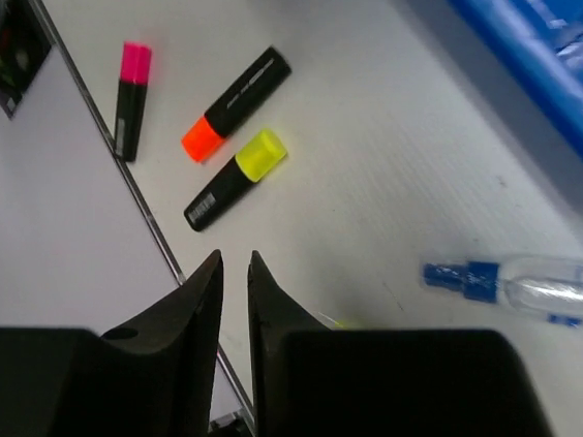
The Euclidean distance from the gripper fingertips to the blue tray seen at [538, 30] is 14.2 cm.
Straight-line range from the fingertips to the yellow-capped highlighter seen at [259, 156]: 15.7 cm.
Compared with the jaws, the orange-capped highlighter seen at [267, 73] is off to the right.
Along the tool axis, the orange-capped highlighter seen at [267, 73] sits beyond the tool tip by 17.7 cm.
